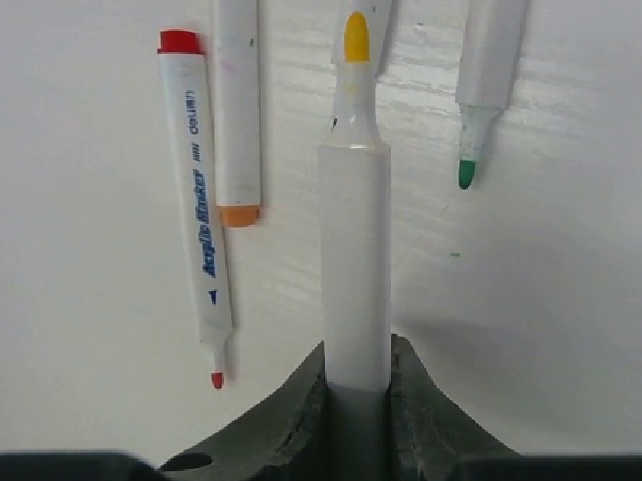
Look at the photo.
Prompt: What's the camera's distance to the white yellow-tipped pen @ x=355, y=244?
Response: 0.104 m.

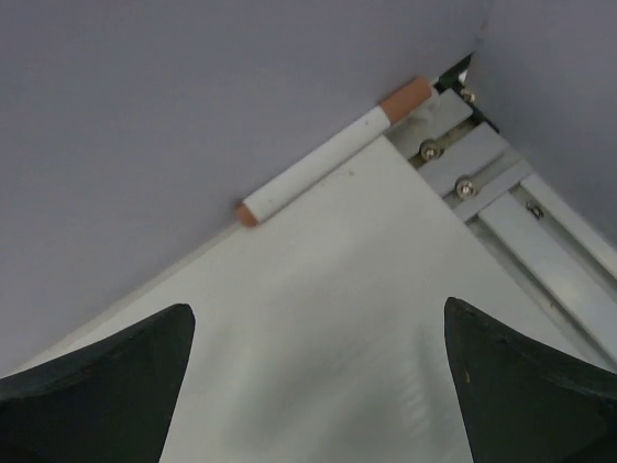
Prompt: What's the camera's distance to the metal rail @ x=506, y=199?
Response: 0.218 m.

